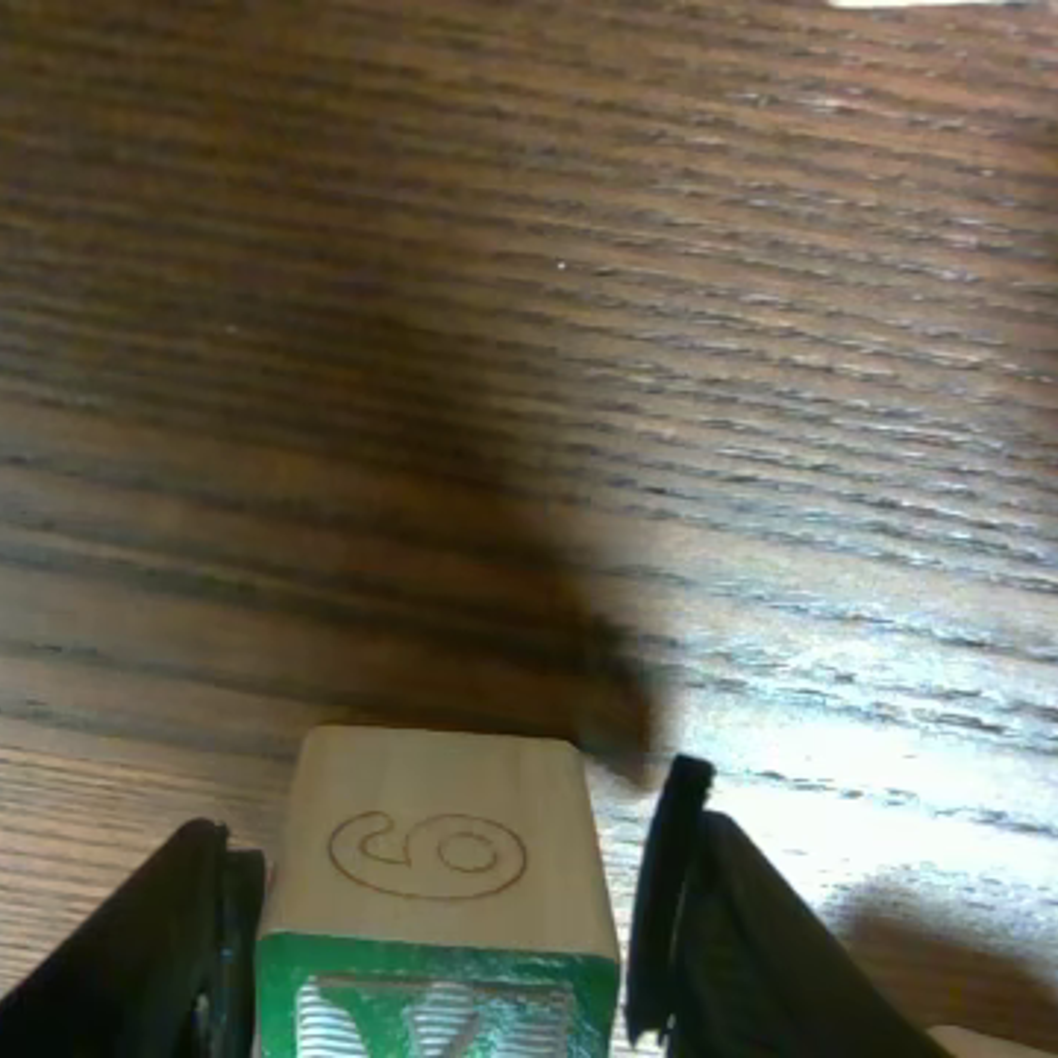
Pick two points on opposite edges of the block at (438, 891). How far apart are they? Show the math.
True span: about 2.9 cm
Opposite edges: (271, 891), (606, 891)
Apparent span = 606 - 271 = 335 px
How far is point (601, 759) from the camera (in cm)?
10.4
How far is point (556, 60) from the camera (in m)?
0.079
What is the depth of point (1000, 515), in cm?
9.1
